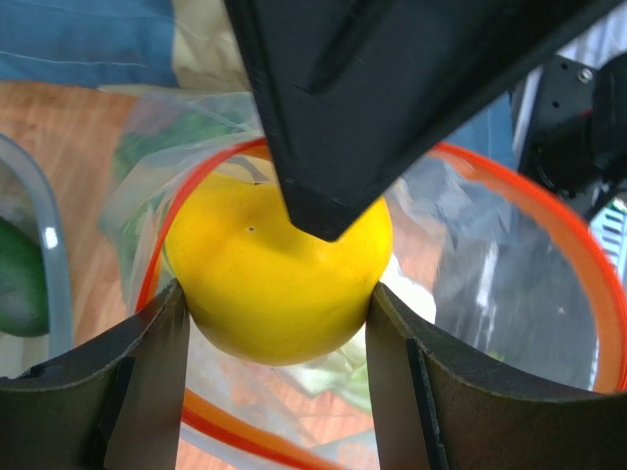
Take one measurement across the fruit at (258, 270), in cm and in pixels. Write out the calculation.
Physical span ≈ 6.5 cm
Endpoints: (166, 257), (372, 288)
Apparent span = √((372 - 166)² + (288 - 257)²) = 208 px
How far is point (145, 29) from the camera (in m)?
0.282
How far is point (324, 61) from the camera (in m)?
0.067
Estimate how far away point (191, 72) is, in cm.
31.5
